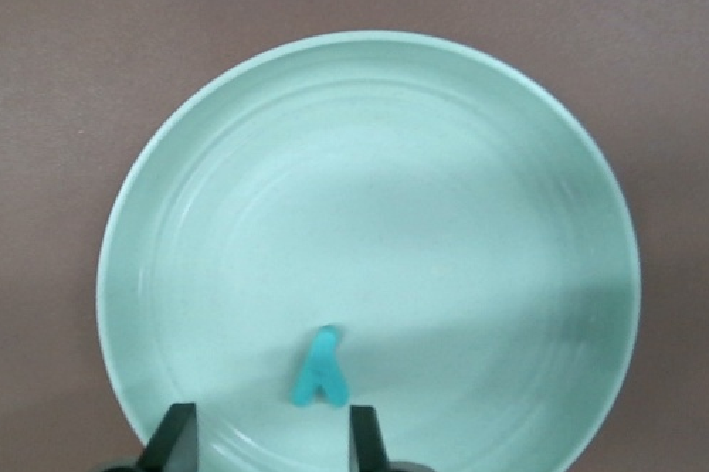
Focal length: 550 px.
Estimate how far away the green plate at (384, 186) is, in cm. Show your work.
Real size ~ 19.5 cm
Opposite edges: (104, 354), (626, 209)
Size in pixels = sqrt((626 - 104)**2 + (354 - 209)**2) = 542 px
Distance = focal length * real size / size in pixels = 550 * 19.5 / 542 = 19.8 cm
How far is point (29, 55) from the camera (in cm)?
21.1
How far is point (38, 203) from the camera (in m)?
0.221
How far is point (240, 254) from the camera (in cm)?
21.6
